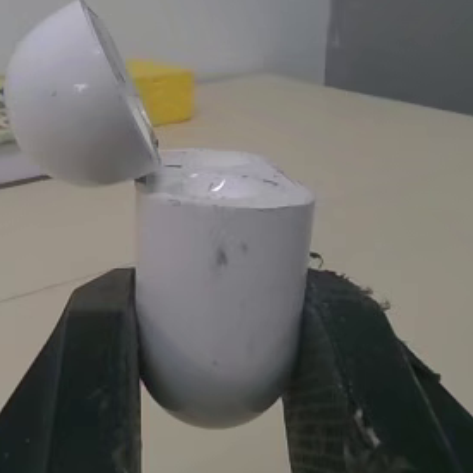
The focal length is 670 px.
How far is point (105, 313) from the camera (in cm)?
7.8
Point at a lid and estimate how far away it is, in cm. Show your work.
Location: (78, 121)
Edge pixels: (37, 25), (105, 183)
Size in pixels = sqrt((105 - 37)**2 + (183 - 25)**2) = 172 px
Real size ~ 1.9 cm
Distance from the camera = focal length * real size / size in pixels = 670 * 1.9 / 172 = 7.4 cm
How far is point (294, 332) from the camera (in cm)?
7.9
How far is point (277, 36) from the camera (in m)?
0.904
